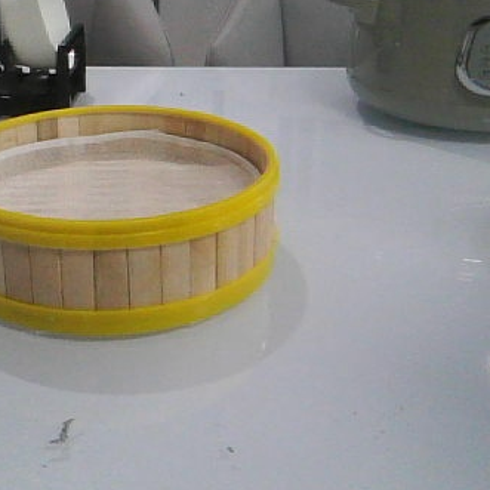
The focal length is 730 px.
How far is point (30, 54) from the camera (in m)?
0.742
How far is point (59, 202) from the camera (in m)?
0.502
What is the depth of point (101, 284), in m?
0.389
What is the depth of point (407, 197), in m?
0.581
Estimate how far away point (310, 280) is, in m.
0.465
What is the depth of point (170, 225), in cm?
38.8
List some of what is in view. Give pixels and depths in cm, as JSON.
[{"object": "white steamer liner cloth", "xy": [83, 176], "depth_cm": 54.3}]
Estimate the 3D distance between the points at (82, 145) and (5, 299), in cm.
19.6
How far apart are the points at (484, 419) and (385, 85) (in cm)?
42.7
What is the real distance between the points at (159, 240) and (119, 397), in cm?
8.3
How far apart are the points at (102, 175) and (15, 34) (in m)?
0.258
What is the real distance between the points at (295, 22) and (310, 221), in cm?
61.8
